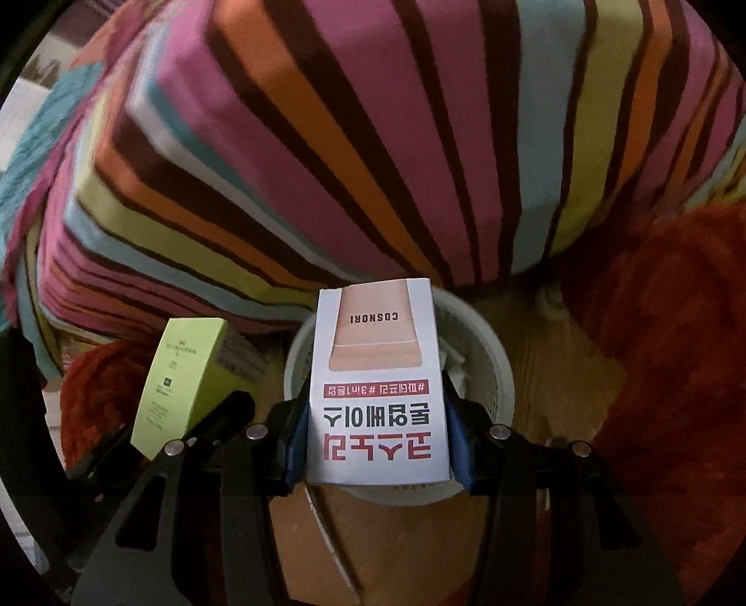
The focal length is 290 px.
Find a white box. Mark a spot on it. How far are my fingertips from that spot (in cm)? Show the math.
Where the fingertips would meet: at (381, 384), depth ≈ 12.9 cm
White box: at (378, 387), depth ≈ 9.1 cm
Ahead = object depth − fingertip depth = 9.1 − 12.9 = -3.8 cm
Right of the fingertips ≈ -0.1 cm
Down from the fingertips ≈ -1.0 cm
Straight-line distance = √(ahead² + right² + down²) = √((-3.8)² + (-0.1)² + (-1.0)²) = 3.9 cm
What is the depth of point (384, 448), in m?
0.079
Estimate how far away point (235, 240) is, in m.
0.144
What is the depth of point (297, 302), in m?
0.238
